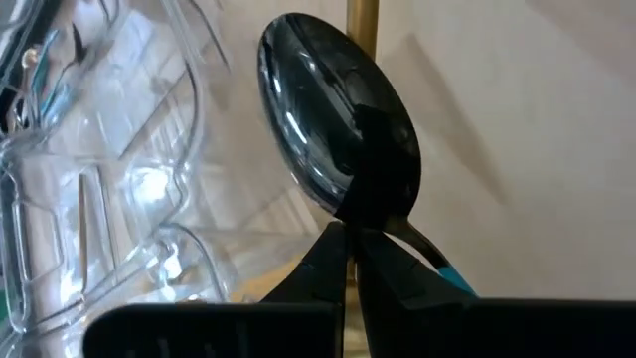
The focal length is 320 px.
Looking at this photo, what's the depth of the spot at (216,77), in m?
0.301
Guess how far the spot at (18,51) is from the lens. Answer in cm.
56.0
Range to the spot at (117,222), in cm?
37.5
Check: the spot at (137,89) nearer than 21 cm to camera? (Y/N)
N.
